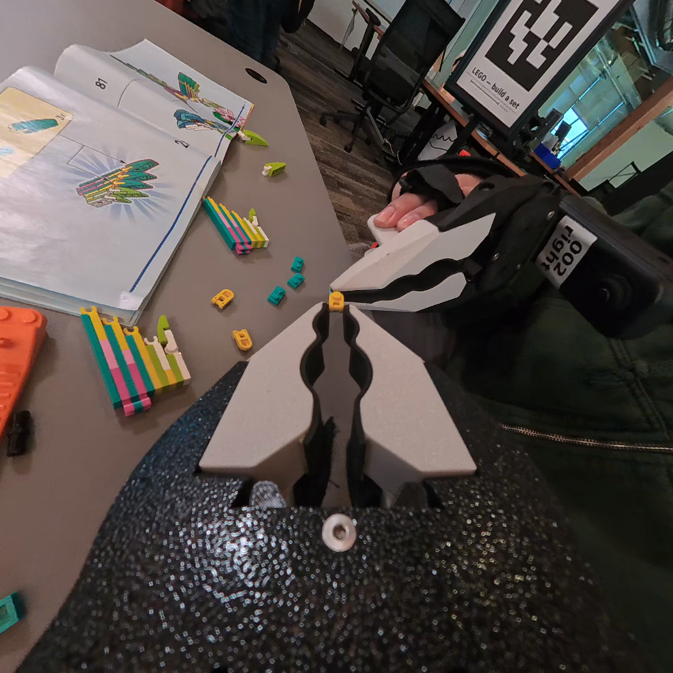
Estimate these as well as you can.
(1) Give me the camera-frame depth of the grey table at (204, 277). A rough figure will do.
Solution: Approximately 19 centimetres.
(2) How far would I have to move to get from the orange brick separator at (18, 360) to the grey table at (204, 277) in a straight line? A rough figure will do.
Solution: The distance is about 10 centimetres.
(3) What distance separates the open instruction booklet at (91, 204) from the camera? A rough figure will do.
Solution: Roughly 18 centimetres.
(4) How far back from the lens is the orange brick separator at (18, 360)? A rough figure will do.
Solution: Depth: 12 centimetres.
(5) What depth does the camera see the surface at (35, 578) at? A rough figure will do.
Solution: Around 9 centimetres.
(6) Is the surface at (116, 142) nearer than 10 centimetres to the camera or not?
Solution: No
